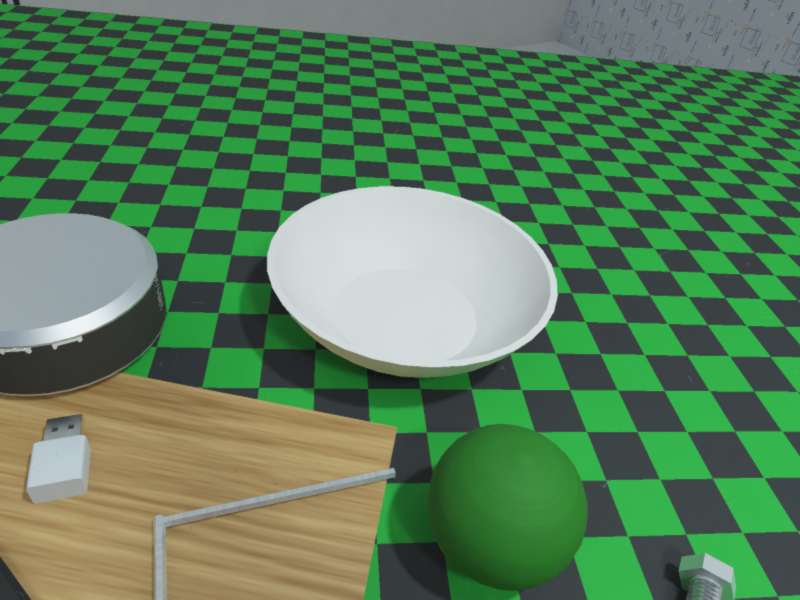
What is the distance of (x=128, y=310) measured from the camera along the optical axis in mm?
229

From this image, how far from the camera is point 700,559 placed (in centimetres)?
19.4

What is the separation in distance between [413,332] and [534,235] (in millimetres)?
127

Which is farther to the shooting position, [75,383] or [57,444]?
[75,383]

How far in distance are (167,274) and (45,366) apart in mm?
87

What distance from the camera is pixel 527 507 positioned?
16.5cm

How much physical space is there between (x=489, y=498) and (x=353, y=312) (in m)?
0.135

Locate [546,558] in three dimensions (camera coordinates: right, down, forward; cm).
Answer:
(4.2, 7.4, 16.6)

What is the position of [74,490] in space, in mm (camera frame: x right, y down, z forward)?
(-111, 65, 199)

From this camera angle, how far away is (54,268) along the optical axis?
23.6cm

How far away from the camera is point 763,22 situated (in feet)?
9.230

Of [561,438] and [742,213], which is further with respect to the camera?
[742,213]

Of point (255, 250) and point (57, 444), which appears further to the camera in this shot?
point (255, 250)

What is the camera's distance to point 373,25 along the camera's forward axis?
294.1 centimetres

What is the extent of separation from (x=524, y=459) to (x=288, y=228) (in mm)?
159

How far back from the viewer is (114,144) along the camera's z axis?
38.8cm

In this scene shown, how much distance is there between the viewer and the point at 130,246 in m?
0.252
